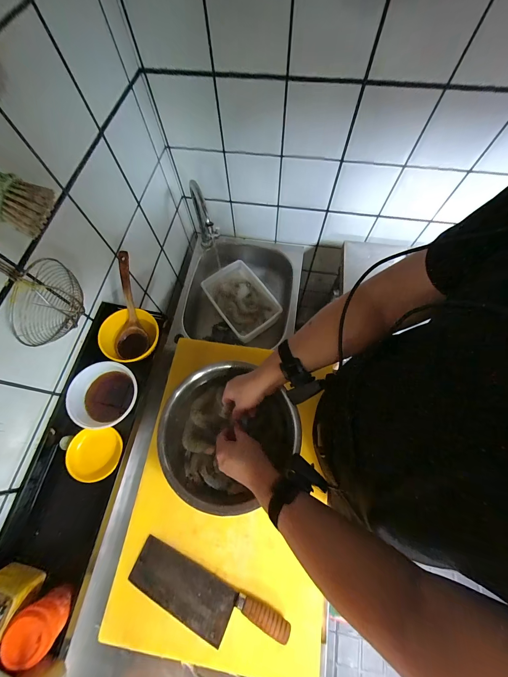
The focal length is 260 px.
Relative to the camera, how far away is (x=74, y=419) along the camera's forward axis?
43.2 cm

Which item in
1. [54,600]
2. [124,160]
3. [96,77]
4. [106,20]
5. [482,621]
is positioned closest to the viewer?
[482,621]

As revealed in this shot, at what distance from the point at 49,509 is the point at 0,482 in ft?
0.331

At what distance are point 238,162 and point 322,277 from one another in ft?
1.765

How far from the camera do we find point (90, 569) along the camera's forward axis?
1.592 ft

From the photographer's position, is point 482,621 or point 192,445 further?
point 192,445

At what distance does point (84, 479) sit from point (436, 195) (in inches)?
39.19

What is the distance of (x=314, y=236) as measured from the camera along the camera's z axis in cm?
85.6

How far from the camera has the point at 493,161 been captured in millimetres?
568

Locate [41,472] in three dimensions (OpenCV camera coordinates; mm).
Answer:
(-375, 237, 449)

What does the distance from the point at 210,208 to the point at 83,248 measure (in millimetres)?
470

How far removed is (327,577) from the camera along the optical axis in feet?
0.964

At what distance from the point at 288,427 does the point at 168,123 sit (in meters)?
0.774

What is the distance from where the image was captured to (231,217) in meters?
0.854

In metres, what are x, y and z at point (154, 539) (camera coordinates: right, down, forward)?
(-0.198, 0.402, 0.510)

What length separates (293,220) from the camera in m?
0.815

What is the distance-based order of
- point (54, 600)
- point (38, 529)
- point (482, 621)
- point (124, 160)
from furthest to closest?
point (124, 160) → point (38, 529) → point (54, 600) → point (482, 621)

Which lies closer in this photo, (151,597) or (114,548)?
(151,597)

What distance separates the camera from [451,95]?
1.552 feet

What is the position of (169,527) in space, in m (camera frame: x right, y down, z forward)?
(-0.172, 0.382, 0.516)

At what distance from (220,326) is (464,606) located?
0.757 metres

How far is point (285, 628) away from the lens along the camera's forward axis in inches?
17.28

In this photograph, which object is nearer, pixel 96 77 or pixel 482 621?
pixel 482 621
